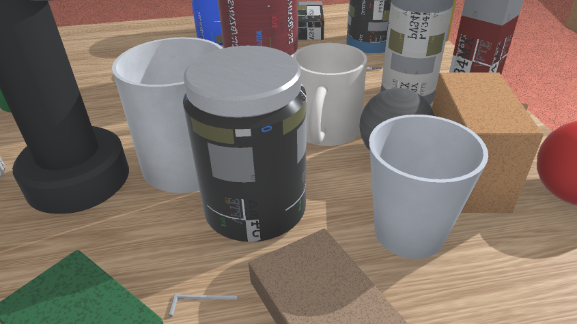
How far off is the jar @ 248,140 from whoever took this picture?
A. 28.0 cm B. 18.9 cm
A
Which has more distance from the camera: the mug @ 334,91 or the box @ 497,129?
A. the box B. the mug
B
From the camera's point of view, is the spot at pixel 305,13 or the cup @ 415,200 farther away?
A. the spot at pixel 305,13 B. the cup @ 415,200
A
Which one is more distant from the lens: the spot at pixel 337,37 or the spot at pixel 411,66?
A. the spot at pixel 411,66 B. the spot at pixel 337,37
B
